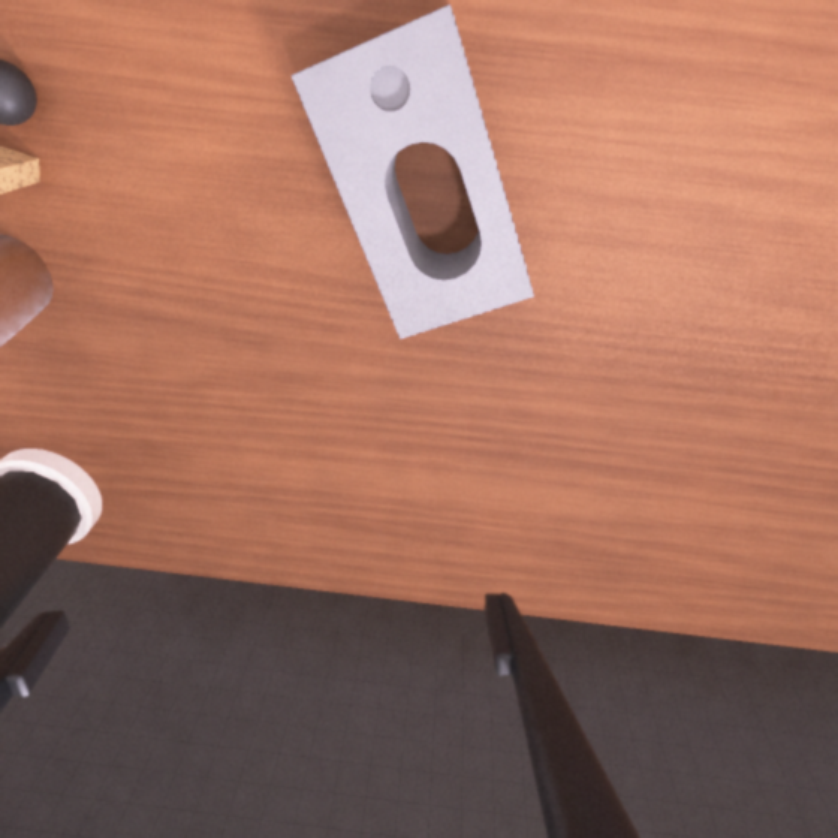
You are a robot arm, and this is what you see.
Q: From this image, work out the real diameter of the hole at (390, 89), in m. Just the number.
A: 0.020
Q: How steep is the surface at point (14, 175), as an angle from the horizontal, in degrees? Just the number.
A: 90
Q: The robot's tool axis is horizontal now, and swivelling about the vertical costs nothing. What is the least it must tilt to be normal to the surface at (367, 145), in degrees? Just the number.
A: 90
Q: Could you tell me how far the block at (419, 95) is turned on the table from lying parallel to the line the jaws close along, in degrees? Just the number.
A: 70
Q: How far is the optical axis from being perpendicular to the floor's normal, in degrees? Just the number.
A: 59
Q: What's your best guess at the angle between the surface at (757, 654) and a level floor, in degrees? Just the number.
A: 90
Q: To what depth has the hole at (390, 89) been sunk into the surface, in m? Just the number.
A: 0.005
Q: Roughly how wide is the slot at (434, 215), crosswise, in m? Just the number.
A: 0.042
